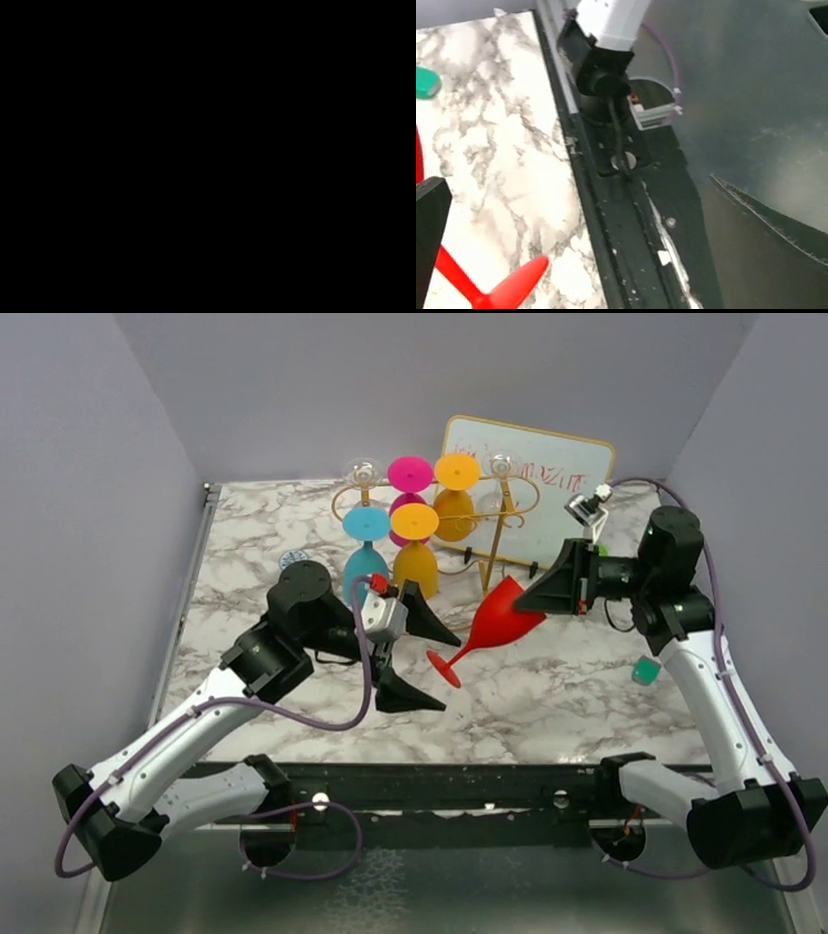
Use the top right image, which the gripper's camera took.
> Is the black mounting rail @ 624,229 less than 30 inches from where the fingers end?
Yes
